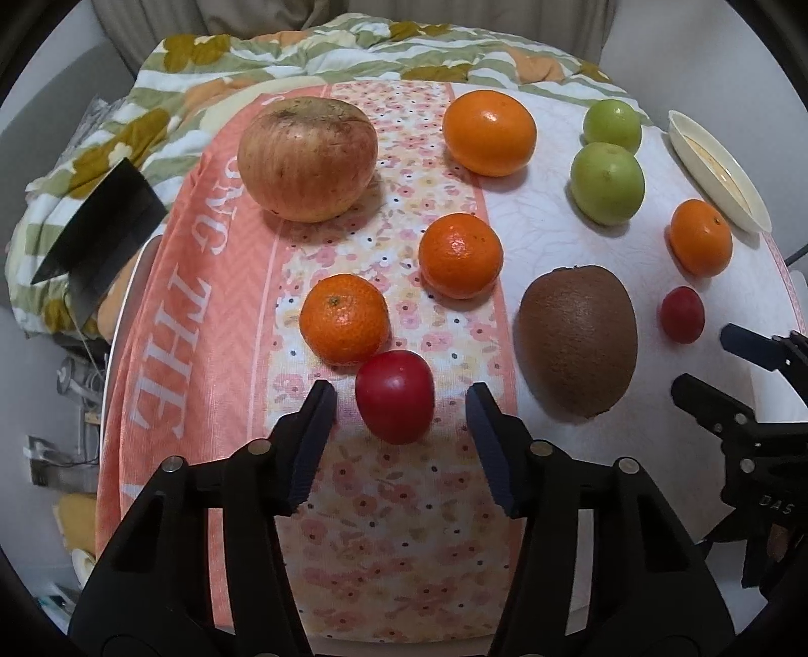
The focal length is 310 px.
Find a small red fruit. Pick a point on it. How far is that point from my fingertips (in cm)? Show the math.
Where the fingertips would meet: pixel (401, 390), depth ≈ 13.1 cm
Small red fruit: pixel (394, 393), depth ≈ 10.2 cm
Ahead = object depth - fingertip depth = 10.2 - 13.1 = -2.9 cm
Right of the fingertips ≈ -0.2 cm
Down from the fingertips ≈ -0.7 cm
Total distance = sqrt(ahead^2 + right^2 + down^2) = sqrt((-2.9)^2 + (-0.2)^2 + (-0.7)^2) = 3.0 cm
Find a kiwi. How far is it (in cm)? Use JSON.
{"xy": [576, 325], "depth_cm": 10.0}
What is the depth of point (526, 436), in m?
0.081
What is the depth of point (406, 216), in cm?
16.3
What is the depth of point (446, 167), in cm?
18.1
